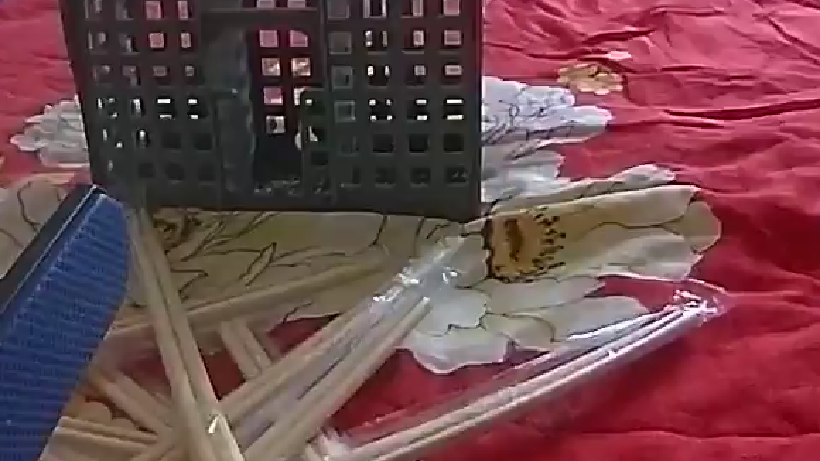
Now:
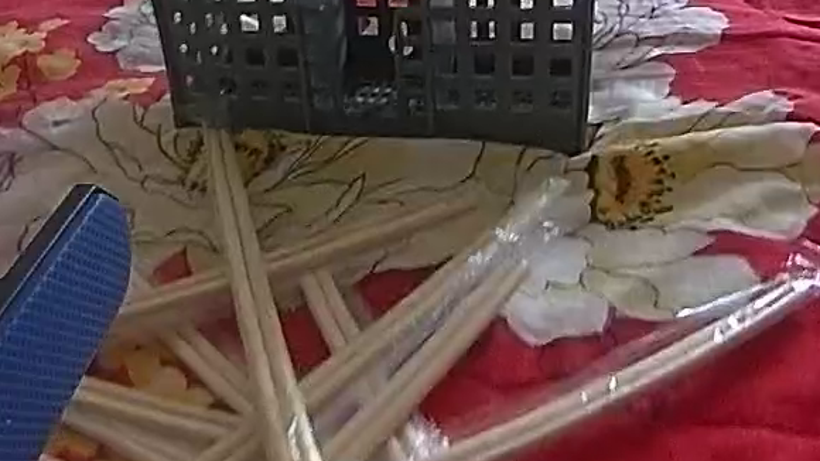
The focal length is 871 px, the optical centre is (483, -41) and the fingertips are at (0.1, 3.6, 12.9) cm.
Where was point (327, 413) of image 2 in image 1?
[244, 426]
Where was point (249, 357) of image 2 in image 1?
[171, 379]
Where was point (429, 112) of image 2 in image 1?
[332, 190]
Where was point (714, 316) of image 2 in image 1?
[608, 339]
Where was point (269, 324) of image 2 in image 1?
[189, 352]
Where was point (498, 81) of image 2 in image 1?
[396, 158]
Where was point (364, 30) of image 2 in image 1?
[271, 128]
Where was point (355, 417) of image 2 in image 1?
[270, 430]
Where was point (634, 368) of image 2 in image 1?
[534, 381]
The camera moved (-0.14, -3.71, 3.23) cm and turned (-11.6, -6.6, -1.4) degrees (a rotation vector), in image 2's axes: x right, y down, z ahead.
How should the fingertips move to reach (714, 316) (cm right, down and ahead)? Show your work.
In image 1: (608, 339)
Lens distortion: significant, but it mostly cancels in the depth
Corrected for the turn = (608, 339) rotated by (11.6, 6.6, 1.4) degrees = (694, 153)
Disparity in y = 153 − 316 = -163 px
Pixels from centre = 153 − (-41) = 194 px
Depth = (focal length × move down − pixels from centre × move ahead) / disparity = (871 × (-3.71) − 194 × 3.23) / (-163) = (-3231.41 − 626.62) / (-163) = -3858.03 / (-163) = 23.7 cm
Right of the camera ≈ 6.9 cm
Down from the camera ≈ 10.6 cm
From the fingertips = (right, down, depth) − fingertips = (6.9, 10.6, 23.7) − (0.1, 3.6, 12.9) = (6.8, 7.0, 10.8) cm
Would the fingertips close on that exact spot? no
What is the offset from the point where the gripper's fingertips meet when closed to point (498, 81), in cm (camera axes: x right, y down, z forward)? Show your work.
In image 1: (396, 158)
Lens distortion: small
Corrected for the turn = (396, 158) rotated by (11.6, 6.6, 1.4) degrees = (495, -23)
Disparity in y = -23 − 81 = -104 px
Pixels from centre = -23 − (-41) = 18 px
Depth = (focal length × move down − pixels from centre × move ahead) / disparity = (871 × (-3.71) − 18 × 3.23) / (-104) = (-3231.41 − 58.14) / (-104) = -3289.55 / (-104) = 31.6 cm
Right of the camera = (x − centre x) × depth / focal length = (498 − 483) × 31.6 / 871 = 0.5 cm
Down from the camera = (y − centre y) × depth / focal length = (81 − (-41)) × 31.6 / 871 = 4.4 cm
From the fingertips = (right, down, depth) − fingertips = (0.5, 4.4, 31.6) − (0.1, 3.6, 12.9) = (0.4, 0.8, 18.7) cm
Would the fingertips close on that exact spot? no
